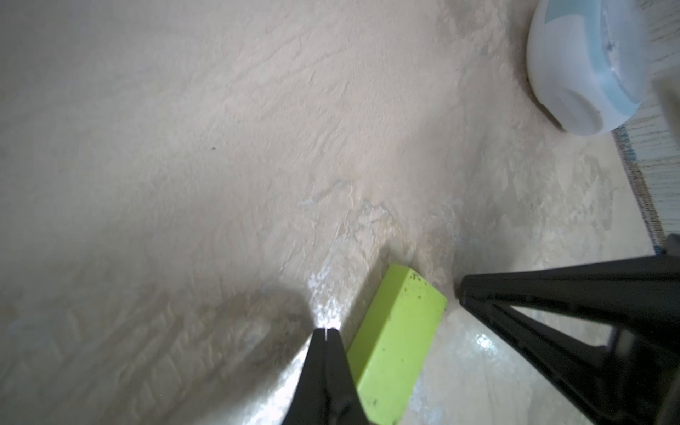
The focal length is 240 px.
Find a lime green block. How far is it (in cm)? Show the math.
Position in the image: (393, 340)
Edge pixels: (357, 332), (424, 358)
Size in the image = √((424 − 357)² + (358 − 332)²) = 72 px
Physical size ≈ 3.2 cm
Distance = focal length × physical size / size in the image = 240 × 3.2 / 72 = 10.7 cm
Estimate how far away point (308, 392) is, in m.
0.064
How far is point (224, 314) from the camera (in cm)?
8.7
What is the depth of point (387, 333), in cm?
10.0
